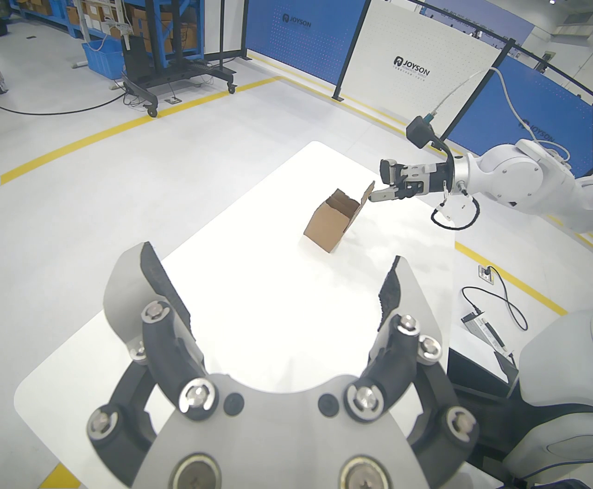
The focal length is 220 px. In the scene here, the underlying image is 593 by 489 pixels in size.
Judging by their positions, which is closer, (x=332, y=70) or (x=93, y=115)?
(x=93, y=115)

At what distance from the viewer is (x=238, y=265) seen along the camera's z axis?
458mm

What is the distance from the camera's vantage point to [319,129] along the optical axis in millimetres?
2240

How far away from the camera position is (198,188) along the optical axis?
1.406m

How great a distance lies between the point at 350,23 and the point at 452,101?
1.424 m

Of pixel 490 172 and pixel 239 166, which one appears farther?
pixel 239 166

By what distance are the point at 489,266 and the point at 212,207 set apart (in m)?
2.020

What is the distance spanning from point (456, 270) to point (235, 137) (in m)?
1.963

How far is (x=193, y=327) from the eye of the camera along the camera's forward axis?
36.9 centimetres

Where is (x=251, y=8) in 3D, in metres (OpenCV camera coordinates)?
(-0.409, -3.130, 2.655)

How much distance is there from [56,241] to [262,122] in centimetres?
183.7

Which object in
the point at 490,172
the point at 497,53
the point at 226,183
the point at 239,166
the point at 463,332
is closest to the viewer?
the point at 490,172

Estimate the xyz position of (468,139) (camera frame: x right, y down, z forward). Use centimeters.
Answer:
(215.8, -127.6, 244.3)

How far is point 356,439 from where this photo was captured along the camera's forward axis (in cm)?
5.1

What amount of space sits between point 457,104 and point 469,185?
2.873 metres

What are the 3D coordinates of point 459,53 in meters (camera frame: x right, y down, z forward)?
(1.754, -1.952, 1.988)

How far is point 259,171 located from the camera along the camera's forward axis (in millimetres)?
1640

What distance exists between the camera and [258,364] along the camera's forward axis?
0.361 m

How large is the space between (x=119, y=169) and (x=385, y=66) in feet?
9.613

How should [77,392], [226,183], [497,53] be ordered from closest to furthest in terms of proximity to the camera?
[77,392] → [226,183] → [497,53]

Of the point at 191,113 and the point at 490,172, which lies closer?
the point at 490,172

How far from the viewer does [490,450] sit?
57.4 centimetres

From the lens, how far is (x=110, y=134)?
1.529 m
